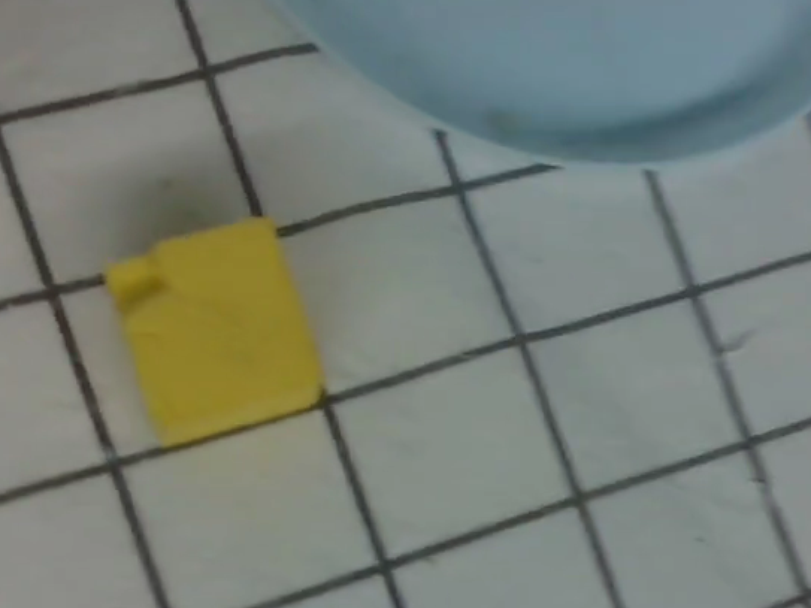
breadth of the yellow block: 3.5 cm
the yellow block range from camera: 27.9 cm
